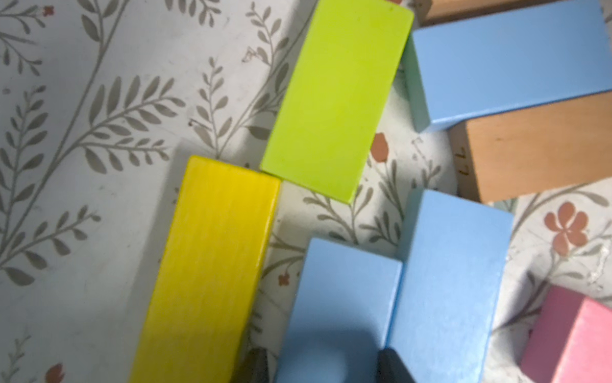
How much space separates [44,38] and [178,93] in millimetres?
51

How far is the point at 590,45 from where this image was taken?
0.101 m

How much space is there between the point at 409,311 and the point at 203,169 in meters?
0.072

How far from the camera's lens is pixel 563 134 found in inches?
3.98

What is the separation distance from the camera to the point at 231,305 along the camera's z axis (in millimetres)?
104

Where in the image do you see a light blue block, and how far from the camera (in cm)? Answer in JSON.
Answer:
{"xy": [334, 304], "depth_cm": 10.3}

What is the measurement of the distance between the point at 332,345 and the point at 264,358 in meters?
0.020

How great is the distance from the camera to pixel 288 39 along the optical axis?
119 millimetres

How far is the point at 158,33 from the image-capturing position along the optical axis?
120 millimetres

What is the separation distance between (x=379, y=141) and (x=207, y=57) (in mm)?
66

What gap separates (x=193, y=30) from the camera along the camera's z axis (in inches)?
4.71

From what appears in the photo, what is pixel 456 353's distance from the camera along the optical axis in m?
0.101

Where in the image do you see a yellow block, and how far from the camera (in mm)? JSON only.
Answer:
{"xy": [209, 279], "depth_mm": 104}

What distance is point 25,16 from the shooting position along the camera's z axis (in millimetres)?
121

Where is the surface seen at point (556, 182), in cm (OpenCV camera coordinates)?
(7.6, -0.3, 10.1)

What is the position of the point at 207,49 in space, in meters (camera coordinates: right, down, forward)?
(-0.034, -0.047, 0.119)
